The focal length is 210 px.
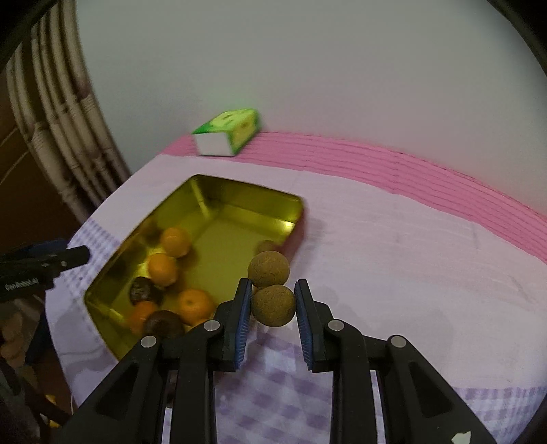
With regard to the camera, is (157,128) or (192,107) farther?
(157,128)

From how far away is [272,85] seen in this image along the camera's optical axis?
1.212 feet

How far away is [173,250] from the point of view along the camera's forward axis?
0.748 feet

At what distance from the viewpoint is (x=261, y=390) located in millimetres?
141

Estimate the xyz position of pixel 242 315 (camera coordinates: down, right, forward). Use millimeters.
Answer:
(36, -13, 86)

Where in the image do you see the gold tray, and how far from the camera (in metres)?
(218,194), 0.290 metres

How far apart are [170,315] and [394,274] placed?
0.739 ft

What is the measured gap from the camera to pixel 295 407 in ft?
0.420

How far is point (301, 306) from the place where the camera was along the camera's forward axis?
9.4cm

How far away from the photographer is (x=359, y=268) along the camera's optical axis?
0.685 feet

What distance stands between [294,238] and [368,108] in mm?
312

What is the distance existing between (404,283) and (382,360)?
0.160 meters

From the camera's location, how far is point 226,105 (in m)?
0.450

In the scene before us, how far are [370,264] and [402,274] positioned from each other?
0.040 m

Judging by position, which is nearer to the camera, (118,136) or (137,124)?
(137,124)

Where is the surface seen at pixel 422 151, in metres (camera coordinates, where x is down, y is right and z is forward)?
(-0.160, 0.299, 0.320)

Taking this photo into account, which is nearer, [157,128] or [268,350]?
[268,350]

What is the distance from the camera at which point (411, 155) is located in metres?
0.336
